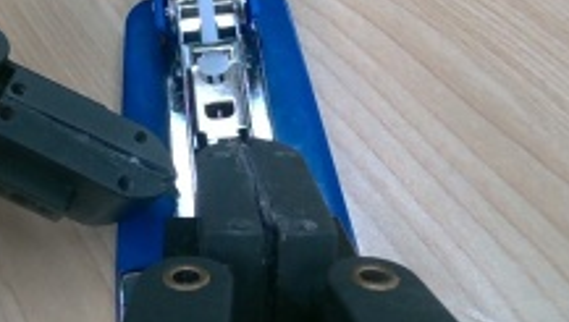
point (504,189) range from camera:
6.1 inches
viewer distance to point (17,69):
4.2 inches
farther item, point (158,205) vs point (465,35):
Point (465,35)
